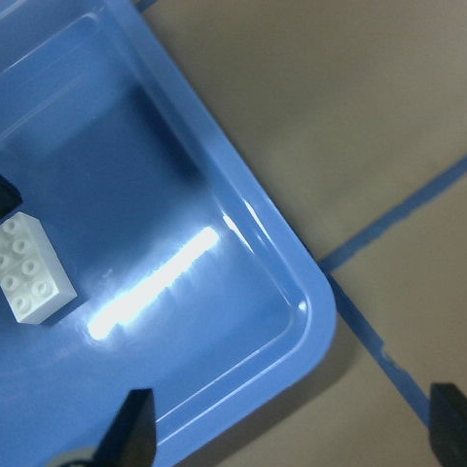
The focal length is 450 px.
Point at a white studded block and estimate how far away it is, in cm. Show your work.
Pixel: (34, 282)
Edges: (3, 223), (50, 314)
Apparent size = sqrt((50 - 3)^2 + (314 - 223)^2) = 102 px
Real size: about 7.1 cm
Distance = focal length * real size / apparent size = 450 * 7.1 / 102 = 31.3 cm
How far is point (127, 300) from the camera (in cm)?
30.0
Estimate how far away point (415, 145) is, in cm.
27.4
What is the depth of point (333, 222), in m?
0.278
